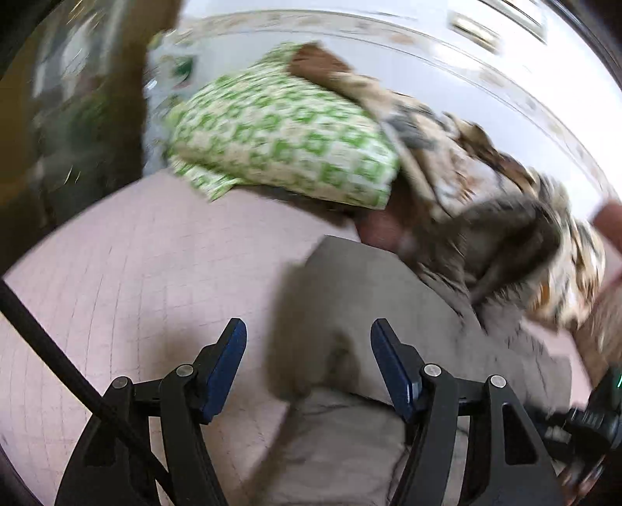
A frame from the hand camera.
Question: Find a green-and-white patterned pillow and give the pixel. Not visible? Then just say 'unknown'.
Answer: (280, 132)

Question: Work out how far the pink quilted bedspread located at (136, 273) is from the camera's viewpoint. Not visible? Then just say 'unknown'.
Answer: Roughly 26.6 centimeters.

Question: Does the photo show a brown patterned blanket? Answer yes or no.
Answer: yes

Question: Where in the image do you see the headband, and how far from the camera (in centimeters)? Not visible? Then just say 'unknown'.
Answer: unknown

